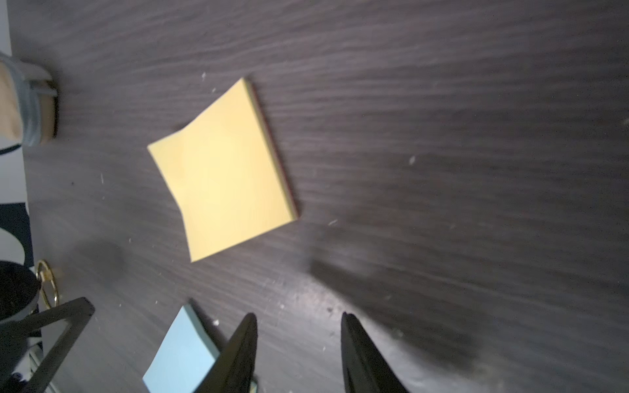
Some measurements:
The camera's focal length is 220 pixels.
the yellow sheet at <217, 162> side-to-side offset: left 5 centimeters
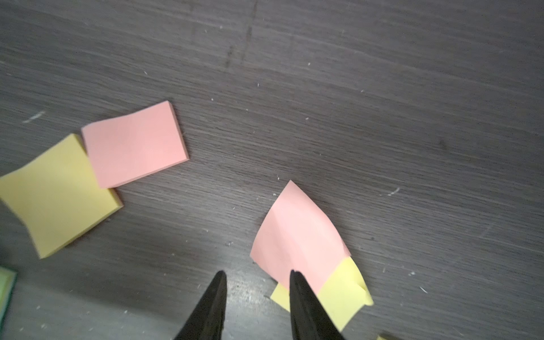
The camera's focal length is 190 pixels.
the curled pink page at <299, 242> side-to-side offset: right 3 centimeters
